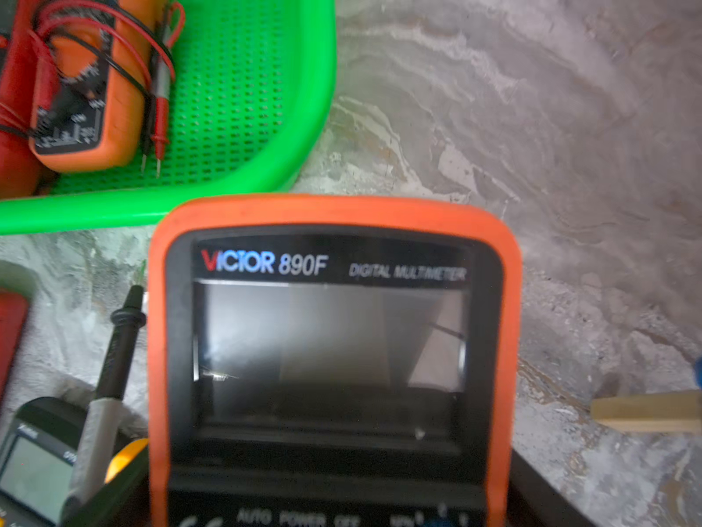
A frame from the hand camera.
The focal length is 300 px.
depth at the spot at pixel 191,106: 23.5 cm.
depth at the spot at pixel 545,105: 22.1 cm.
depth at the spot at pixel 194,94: 23.7 cm.
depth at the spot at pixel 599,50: 22.4 cm.
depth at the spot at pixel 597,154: 21.5 cm.
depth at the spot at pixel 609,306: 20.3 cm.
